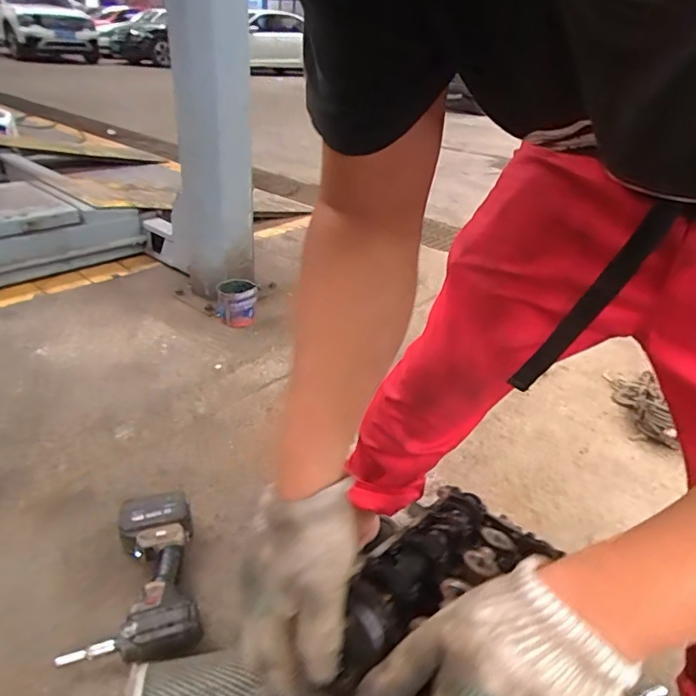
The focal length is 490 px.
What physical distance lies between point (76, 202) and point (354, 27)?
6.320ft

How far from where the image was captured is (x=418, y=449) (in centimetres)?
67.1

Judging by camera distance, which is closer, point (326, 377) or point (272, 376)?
point (326, 377)

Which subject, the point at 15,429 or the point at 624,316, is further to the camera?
the point at 15,429

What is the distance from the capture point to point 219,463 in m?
1.113

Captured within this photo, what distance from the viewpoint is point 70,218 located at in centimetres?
184.4

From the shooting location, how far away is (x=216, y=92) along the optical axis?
4.355 ft

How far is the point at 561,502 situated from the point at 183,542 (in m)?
0.792

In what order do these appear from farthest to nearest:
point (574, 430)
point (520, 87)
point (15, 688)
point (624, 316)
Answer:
1. point (574, 430)
2. point (15, 688)
3. point (624, 316)
4. point (520, 87)

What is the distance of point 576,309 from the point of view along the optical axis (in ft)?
1.513

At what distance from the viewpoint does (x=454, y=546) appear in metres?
0.503

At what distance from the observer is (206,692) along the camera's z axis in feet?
2.052

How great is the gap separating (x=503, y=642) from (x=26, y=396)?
4.335ft

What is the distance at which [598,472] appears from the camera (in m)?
1.170

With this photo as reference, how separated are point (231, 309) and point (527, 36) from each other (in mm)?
1310

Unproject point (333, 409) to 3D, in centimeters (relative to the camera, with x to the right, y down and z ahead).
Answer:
(-1.1, 4.5, 35.4)

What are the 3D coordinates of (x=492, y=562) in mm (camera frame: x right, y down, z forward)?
(151, 224, 509)

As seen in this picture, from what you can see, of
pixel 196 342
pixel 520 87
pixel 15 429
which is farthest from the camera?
pixel 196 342

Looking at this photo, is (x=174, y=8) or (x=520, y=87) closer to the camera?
(x=520, y=87)

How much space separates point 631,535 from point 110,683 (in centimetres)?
78.8

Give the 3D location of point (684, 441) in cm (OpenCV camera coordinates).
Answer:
(40.3, 11.2, 58.5)

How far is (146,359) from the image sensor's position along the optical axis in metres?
1.363

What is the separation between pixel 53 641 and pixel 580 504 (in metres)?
1.038
